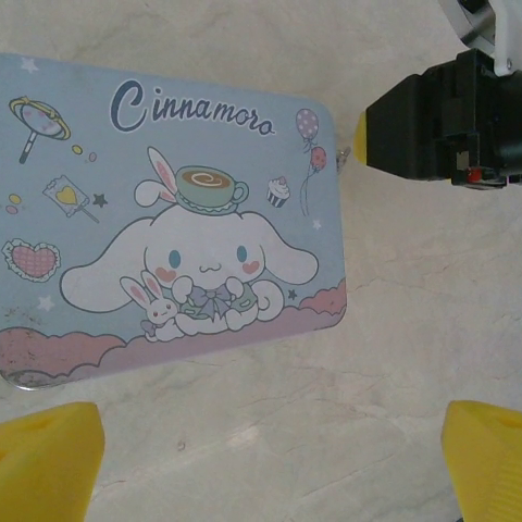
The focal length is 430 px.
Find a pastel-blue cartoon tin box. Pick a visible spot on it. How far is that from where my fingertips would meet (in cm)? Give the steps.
Where the fingertips would meet: pixel (272, 424), depth ≈ 9.3 cm
Pastel-blue cartoon tin box: pixel (160, 211), depth ≈ 19.0 cm
Forward = object depth - fingertip depth = 19.0 - 9.3 = 9.7 cm
Right of the fingertips ≈ -4.9 cm
Down from the fingertips ≈ -5.8 cm
Straight-line distance = √(forward² + right² + down²) = √(9.7² + (-4.9)² + (-5.8)²) = 12.3 cm
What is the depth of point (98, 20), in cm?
25.0
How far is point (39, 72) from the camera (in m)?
0.165
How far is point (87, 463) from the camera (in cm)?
8.7
